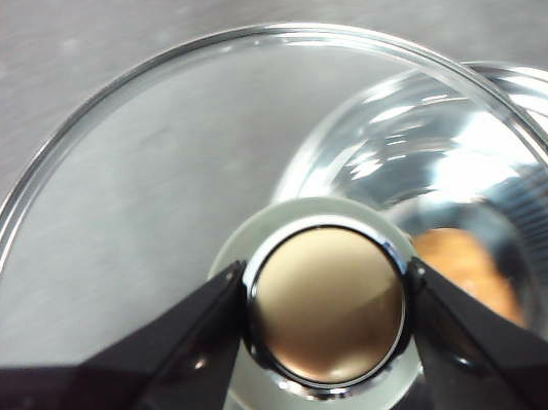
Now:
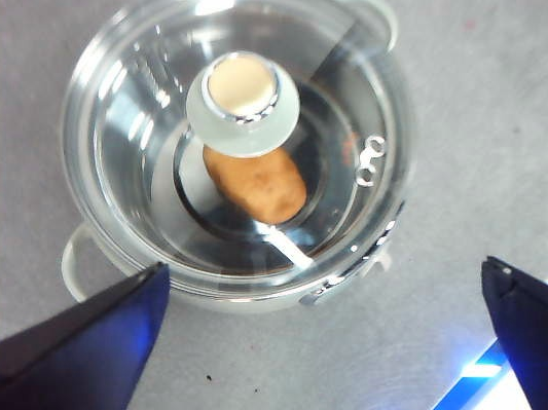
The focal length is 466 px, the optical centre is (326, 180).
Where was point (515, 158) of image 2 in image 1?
out of view
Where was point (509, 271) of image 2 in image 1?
on the gripper
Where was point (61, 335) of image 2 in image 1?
on the gripper
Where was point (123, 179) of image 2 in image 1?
hidden
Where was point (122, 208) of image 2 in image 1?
hidden
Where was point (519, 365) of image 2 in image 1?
on the gripper
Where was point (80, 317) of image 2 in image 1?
on the gripper
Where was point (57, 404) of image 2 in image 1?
on the gripper
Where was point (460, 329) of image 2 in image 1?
out of view
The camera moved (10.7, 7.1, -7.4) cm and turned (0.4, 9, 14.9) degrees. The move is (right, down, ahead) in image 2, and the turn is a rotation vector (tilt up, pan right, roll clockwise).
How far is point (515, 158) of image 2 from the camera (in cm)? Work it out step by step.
In image 1: out of view, so can't triangulate
Depth by eye ≈ 49.8 cm
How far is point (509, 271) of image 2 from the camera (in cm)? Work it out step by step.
In image 1: it moves with the camera, so can't triangulate
Depth by eye ≈ 10.2 cm
